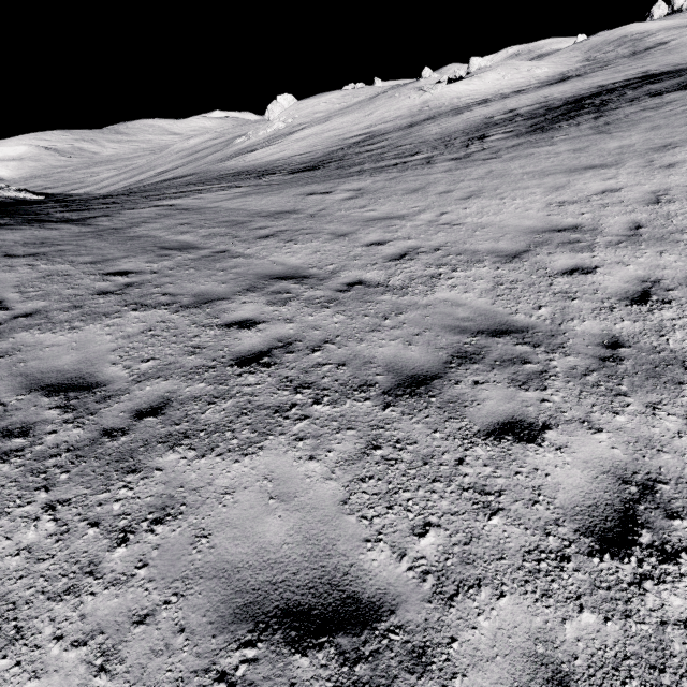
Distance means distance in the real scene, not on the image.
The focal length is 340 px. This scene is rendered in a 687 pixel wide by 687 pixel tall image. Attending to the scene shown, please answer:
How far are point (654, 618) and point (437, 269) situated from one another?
5.49m

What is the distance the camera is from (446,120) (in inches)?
1048

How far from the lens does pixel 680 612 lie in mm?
2223

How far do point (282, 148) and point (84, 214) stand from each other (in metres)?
26.2

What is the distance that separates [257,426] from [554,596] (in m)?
2.82

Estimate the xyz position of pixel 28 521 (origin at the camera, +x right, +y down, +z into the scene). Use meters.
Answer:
(-2.66, 1.50, 2.90)

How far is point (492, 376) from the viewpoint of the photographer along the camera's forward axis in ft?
13.5

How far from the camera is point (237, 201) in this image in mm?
14359

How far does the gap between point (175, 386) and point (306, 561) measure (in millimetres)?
2734

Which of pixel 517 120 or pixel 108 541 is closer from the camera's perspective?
pixel 108 541

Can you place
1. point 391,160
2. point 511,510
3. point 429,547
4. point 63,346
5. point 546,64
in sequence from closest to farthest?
point 429,547
point 511,510
point 63,346
point 391,160
point 546,64

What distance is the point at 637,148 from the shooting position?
33.9ft

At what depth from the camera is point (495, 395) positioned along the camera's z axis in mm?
3850

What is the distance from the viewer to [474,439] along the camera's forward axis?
3359 millimetres

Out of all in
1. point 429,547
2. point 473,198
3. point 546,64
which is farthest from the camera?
point 546,64

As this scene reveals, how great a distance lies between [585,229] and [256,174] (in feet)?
71.3

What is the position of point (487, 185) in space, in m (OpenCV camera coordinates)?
(4.36, -4.78, 10.38)

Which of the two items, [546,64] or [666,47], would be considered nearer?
[666,47]

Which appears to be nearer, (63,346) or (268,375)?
(268,375)

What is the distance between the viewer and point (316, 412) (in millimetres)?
3777

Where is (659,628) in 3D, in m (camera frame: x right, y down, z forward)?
(1.99, 1.80, 2.16)

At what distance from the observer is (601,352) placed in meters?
4.40

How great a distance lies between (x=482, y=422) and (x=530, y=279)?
3.62 metres
